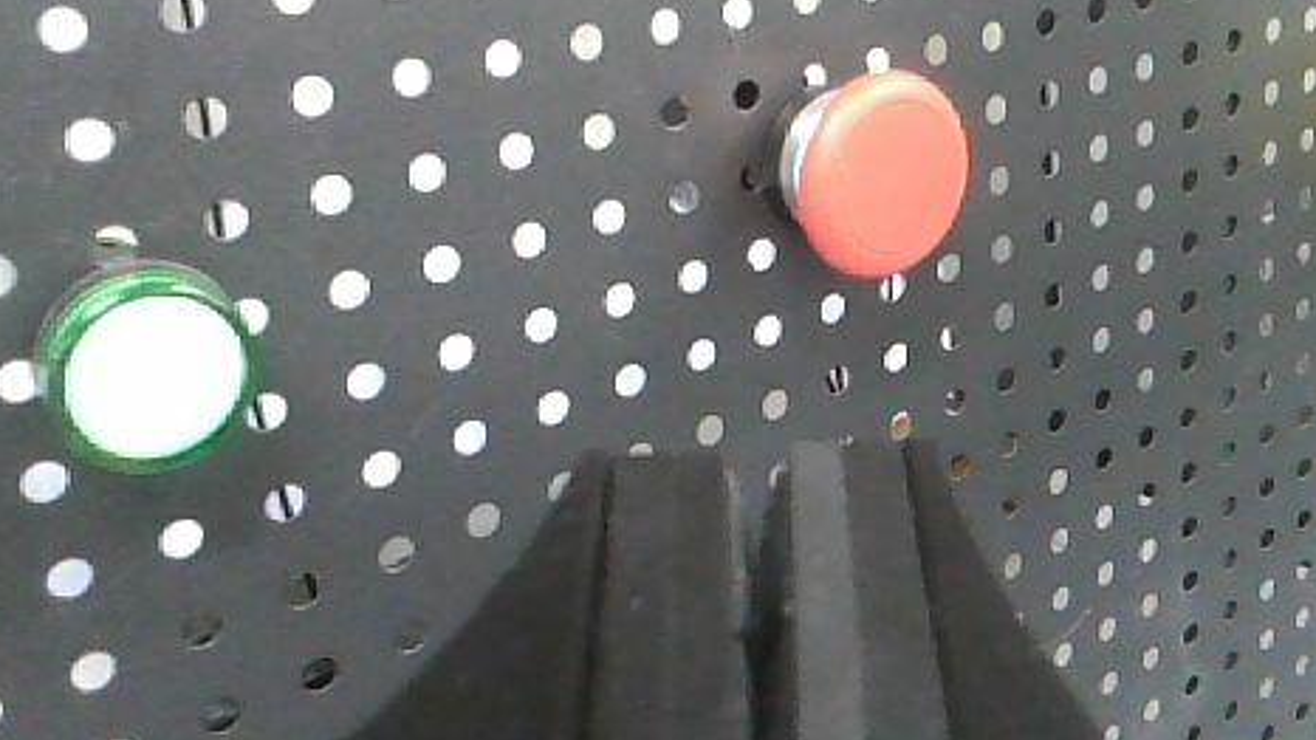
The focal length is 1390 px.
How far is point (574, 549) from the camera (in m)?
0.094
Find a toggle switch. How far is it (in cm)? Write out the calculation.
Position in the image: (148, 354)
Endpoints: (99, 271), (194, 460)
Span in the image = sqrt((194 - 99)**2 + (460 - 271)**2) = 212 px
True span ~ 3.2 cm
Distance from the camera = focal length * true span / span in the image = 1390 * 3.2 / 212 = 21.0 cm
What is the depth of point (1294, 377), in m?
0.394
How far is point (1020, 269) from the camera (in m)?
0.324
